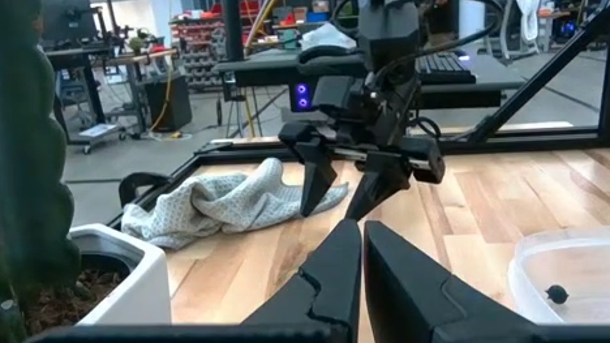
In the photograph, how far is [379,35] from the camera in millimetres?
397

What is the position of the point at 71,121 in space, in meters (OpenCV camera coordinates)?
(-2.188, -0.466, 4.021)

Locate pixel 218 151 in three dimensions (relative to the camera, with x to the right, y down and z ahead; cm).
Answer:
(-17.1, -3.9, 85.0)

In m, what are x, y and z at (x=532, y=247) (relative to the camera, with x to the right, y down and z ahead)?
(0.244, 0.081, 0.441)

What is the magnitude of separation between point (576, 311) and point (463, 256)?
119mm

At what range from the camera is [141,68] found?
4393 millimetres

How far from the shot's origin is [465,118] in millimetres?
997

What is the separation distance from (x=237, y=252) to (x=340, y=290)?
1.452 ft

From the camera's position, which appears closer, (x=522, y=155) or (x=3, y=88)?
(x=3, y=88)

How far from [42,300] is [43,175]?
59 mm

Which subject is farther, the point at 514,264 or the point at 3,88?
the point at 514,264

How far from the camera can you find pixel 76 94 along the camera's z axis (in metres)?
4.005

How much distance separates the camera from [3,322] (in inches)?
7.13

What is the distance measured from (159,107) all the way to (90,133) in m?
0.704

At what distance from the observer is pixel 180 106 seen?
4.423m

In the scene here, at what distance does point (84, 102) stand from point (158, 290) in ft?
14.464

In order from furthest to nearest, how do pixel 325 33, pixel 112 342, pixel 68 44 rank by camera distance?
1. pixel 68 44
2. pixel 325 33
3. pixel 112 342

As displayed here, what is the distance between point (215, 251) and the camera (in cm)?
50.5

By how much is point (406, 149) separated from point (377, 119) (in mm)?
42

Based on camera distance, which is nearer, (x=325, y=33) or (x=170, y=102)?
(x=325, y=33)

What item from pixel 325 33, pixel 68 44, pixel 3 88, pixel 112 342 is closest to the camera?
pixel 112 342

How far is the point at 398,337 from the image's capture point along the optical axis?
72 millimetres

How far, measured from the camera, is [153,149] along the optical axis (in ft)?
12.256
